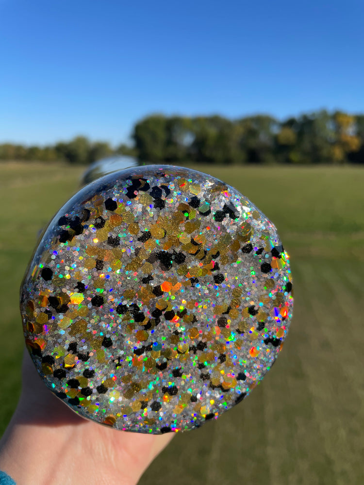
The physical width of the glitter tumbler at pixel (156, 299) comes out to 2.9 in.
